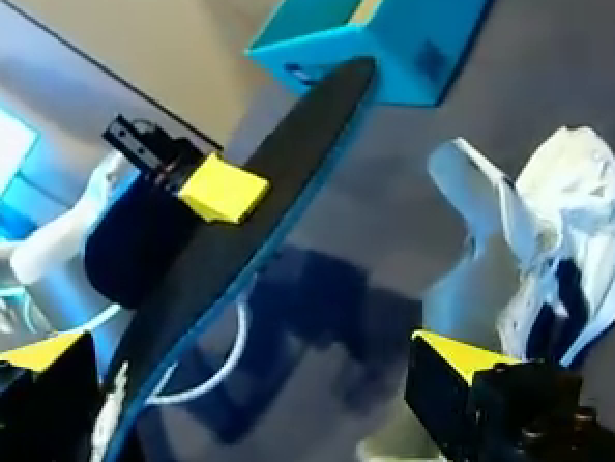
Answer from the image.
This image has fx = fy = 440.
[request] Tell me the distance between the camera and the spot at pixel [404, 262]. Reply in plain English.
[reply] Somewhere near 44 centimeters.
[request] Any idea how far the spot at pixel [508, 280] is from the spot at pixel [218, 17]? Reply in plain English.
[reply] My estimate is 204 centimeters.
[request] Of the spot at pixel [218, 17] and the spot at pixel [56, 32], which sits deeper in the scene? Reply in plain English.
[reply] It's the spot at pixel [218, 17].
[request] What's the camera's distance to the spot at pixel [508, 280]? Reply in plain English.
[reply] I'd estimate 25 centimeters.
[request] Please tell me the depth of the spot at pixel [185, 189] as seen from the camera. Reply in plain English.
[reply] Close to 20 centimeters.
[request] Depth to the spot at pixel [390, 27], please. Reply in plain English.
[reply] Its depth is about 45 centimeters.
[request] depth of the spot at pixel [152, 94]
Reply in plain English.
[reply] Somewhere near 170 centimeters.
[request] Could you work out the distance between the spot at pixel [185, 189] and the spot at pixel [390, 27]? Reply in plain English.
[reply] Best guess: 35 centimeters.
